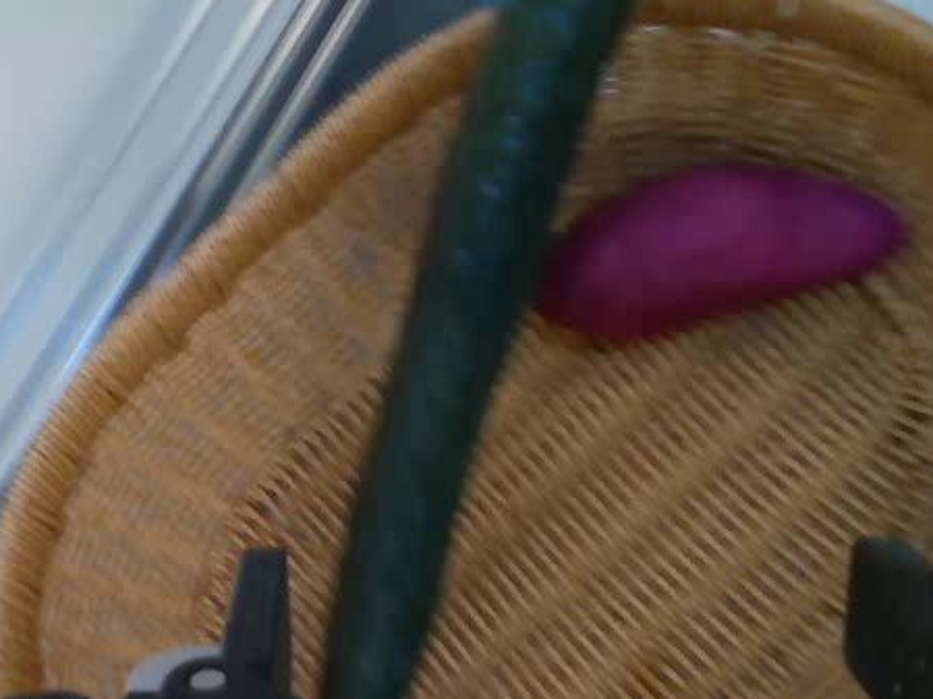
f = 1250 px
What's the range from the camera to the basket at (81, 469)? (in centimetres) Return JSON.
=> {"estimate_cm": 43.3}
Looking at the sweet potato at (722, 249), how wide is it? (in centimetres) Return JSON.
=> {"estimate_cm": 4.9}
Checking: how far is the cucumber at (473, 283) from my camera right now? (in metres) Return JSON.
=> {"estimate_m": 0.385}
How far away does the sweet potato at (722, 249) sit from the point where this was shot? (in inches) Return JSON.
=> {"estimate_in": 15.3}
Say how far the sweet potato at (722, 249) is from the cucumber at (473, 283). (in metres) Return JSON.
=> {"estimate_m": 0.078}
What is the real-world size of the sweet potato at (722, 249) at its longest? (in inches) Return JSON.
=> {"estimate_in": 4.1}
